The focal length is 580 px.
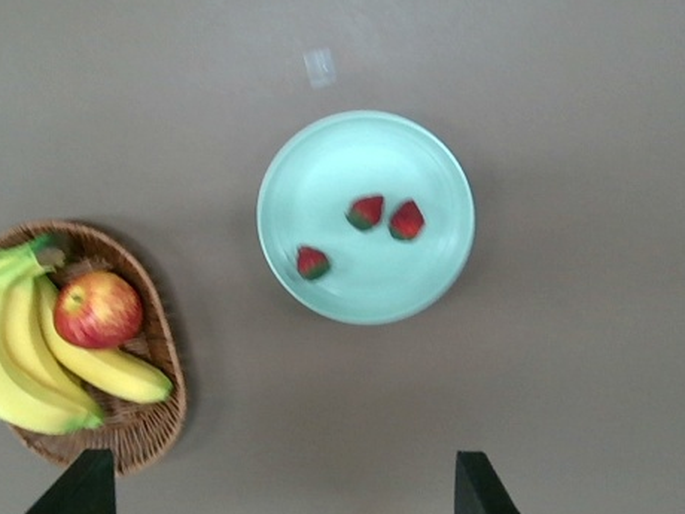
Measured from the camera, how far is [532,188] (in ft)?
1.77

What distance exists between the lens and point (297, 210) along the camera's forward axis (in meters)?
0.55

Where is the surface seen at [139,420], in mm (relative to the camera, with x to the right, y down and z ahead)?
(-217, 175, 611)

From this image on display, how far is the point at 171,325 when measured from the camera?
1.945ft

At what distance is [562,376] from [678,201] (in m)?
0.20

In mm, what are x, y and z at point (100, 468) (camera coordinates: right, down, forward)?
(-59, 52, 139)

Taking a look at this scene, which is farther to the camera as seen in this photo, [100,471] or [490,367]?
[490,367]

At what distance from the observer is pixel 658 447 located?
610mm

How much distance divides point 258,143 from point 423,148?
0.15 meters

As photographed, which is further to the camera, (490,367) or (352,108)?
(490,367)

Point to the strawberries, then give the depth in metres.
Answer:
(365, 212), 0.527 metres

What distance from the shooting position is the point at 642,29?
19.65 inches

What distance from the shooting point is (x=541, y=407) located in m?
0.60

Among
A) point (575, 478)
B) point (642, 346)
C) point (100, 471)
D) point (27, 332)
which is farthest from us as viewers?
point (575, 478)

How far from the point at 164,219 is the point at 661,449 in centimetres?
56.1

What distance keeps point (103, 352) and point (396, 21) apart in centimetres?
41.3

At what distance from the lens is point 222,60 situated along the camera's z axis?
51.9 centimetres

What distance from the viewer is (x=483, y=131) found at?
1.734ft
